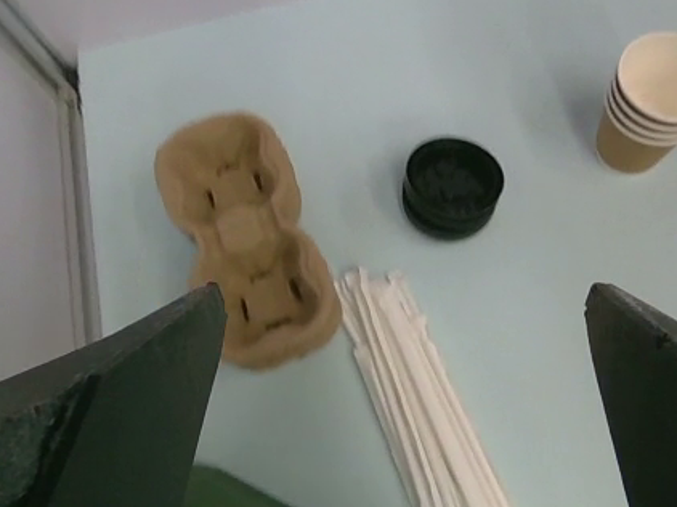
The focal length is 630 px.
How far off is the spot at (527, 42) from the spot at (93, 435)?
Options: 67.2 centimeters | 43.5 centimeters | 28.2 centimeters
67.2 centimeters

How far off is the spot at (390, 244) from the spot at (363, 408)?
Options: 9.1 centimeters | 15.5 centimeters | 26.4 centimeters | 5.3 centimeters
15.5 centimeters

How far off is the spot at (462, 284) from the spot at (595, 305)?
Options: 87.3 centimeters | 336.3 centimeters | 171.4 centimeters | 44.5 centimeters
44.5 centimeters

Which has more distance from the camera: the spot at (462, 284) or the spot at (93, 435)?
Options: the spot at (93, 435) | the spot at (462, 284)
the spot at (462, 284)

Compare the depth of the spot at (527, 42) and the spot at (363, 408); which is closer to the camera?
Options: the spot at (527, 42) | the spot at (363, 408)
the spot at (363, 408)

Estimate the camera's range to the spot at (413, 385).
Options: 54.7 centimeters | 25.7 centimeters
54.7 centimeters

